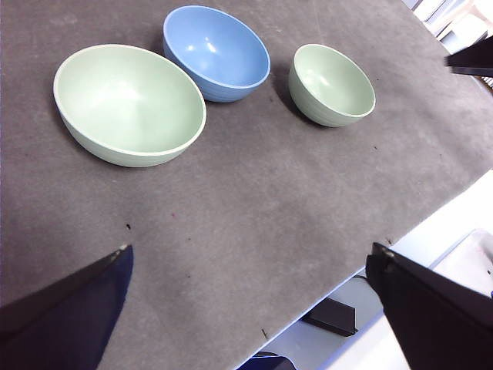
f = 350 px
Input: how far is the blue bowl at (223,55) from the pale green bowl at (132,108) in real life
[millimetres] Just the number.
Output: 170
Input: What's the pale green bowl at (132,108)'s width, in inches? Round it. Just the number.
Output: 5
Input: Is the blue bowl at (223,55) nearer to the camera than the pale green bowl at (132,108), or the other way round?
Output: pale green bowl
